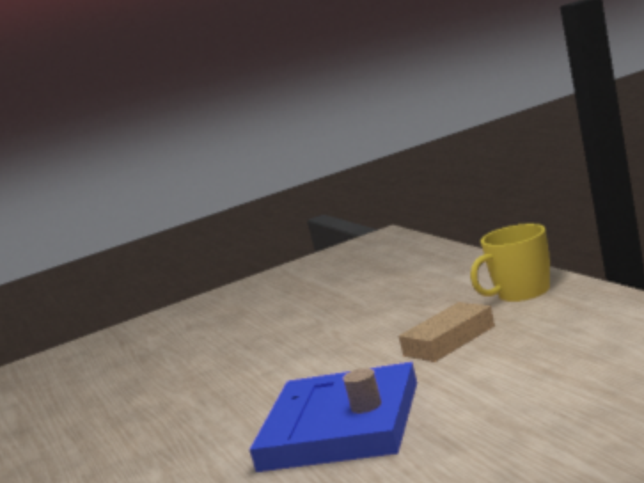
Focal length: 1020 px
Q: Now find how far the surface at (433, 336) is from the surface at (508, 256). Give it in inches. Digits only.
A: 6.9
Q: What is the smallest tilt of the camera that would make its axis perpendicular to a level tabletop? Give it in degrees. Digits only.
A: 76
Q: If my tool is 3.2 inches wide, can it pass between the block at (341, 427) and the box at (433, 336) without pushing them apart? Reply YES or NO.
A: NO.
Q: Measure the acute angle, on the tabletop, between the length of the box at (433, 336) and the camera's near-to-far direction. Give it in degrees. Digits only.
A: 54
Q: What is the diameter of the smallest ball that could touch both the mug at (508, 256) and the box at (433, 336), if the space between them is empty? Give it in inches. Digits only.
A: 1.2
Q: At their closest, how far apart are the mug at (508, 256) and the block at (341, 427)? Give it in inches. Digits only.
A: 8.0
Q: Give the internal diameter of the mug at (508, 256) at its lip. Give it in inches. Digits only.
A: 3.1
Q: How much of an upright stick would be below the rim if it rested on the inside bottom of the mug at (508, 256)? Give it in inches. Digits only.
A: 3.1
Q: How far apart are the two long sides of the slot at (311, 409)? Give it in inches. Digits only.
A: 1.0
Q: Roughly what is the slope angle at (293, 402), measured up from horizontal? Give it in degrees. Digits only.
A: 1
